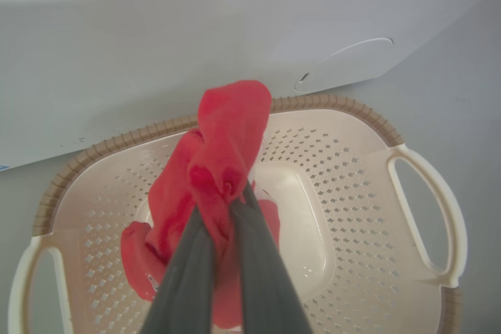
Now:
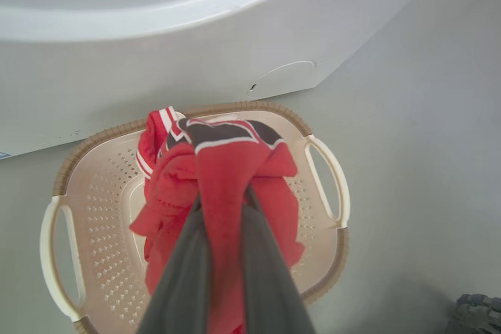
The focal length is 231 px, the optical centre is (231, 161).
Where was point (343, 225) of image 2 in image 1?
[453, 283]
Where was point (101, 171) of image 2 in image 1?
[103, 195]
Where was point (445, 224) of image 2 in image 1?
out of view
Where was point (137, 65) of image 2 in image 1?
[147, 42]
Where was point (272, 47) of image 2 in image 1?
[349, 11]
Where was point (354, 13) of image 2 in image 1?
out of view
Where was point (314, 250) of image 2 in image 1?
[398, 310]
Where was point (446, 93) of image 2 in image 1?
out of view
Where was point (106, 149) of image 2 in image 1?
[108, 166]
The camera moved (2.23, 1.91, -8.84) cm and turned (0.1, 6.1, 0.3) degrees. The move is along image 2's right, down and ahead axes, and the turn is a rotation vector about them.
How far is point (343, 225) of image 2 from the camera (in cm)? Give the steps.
Match in image 1: (453, 283)
Lens distortion: too large to triangulate
Depth ≈ 28.7 cm
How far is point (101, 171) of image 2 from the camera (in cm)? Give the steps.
Match in image 1: (103, 195)
Lens distortion: small
With the camera's turn undone = (103, 195) rotated by (-0.1, -6.1, -0.3) degrees = (69, 199)
Disparity in x = 69 − 101 = -32 px
Pixels from centre = 69 − 231 = -162 px
Depth = (focal length × move right − pixels from centre × move ahead) ÷ disparity = (231 × 2.23 − (-162) × (-8.84)) ÷ (-32) = (515.13 − 1432.08) ÷ (-32) = -916.95 ÷ (-32) = 28.7 cm
